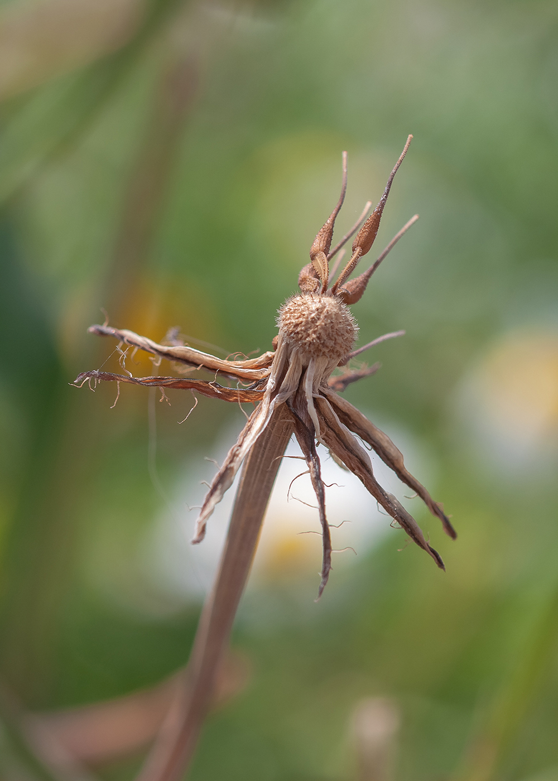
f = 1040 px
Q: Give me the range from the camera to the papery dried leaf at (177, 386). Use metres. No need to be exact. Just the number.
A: 0.08
